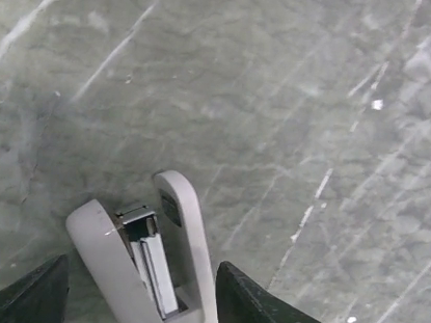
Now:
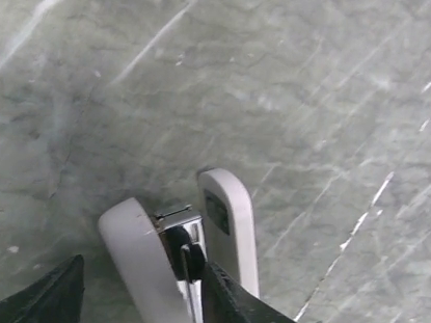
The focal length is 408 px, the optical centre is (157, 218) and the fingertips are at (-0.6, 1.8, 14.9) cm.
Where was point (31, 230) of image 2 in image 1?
[6, 232]
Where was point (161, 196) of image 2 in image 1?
[121, 197]
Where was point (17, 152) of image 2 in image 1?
out of view
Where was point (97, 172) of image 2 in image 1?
[62, 179]
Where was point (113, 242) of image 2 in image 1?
[80, 240]
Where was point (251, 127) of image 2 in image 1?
[198, 133]
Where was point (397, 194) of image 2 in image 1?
[338, 188]
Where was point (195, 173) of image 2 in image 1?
[151, 176]
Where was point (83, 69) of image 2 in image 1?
[45, 89]
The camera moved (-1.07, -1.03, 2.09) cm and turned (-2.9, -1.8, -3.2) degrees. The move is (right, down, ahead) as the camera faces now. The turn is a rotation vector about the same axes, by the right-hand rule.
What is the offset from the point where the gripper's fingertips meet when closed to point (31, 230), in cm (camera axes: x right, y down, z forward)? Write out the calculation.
Same point in image 1: (6, 232)
Lens distortion: small
Corrected for the turn = (6, 232) rotated by (2.9, 1.8, 3.2) degrees = (20, 203)
Parallax in y = 203 - 230 = -27 px
Pixels from centre = 203 - 218 = -15 px
Depth = (focal length * move down - pixels from centre * move ahead) / parallax = (408 * (-1.03) - (-15) * 2.09) / (-27) = (-420.24 - (-31.35)) / (-27) = -388.89 / (-27) = 14.4 cm
Right of the camera = (x - centre x) * depth / focal length = (31 - 157) * 14.4 / 408 = -4.4 cm
Down from the camera = (y - centre y) * depth / focal length = (230 - 218) * 14.4 / 408 = 0.4 cm
From the fingertips = (right, down, depth) - fingertips = (-4.4, 0.4, 14.4) - (-0.6, 1.8, 14.9) = (-3.8, -1.4, -0.5) cm
Between the fingers? maybe
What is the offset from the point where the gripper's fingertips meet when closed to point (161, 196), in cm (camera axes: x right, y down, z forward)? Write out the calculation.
Same point in image 1: (121, 197)
Lens distortion: small
Corrected for the turn = (121, 197) rotated by (2.9, 1.8, 3.2) degrees = (136, 175)
Parallax in x = 136 - 161 = -25 px
Pixels from centre = 136 - 157 = -21 px
Depth = (focal length * move right - pixels from centre * move ahead) / parallax = (408 * (-1.07) - (-21) * 2.09) / (-25) = (-436.56 - (-43.89)) / (-25) = -392.67 / (-25) = 15.7 cm
Right of the camera = (x - centre x) * depth / focal length = (161 - 157) * 15.7 / 408 = 0.2 cm
Down from the camera = (y - centre y) * depth / focal length = (196 - 218) * 15.7 / 408 = -0.8 cm
From the fingertips = (right, down, depth) - fingertips = (0.2, -0.8, 15.7) - (-0.6, 1.8, 14.9) = (0.8, -2.6, 0.8) cm
Between the fingers? no
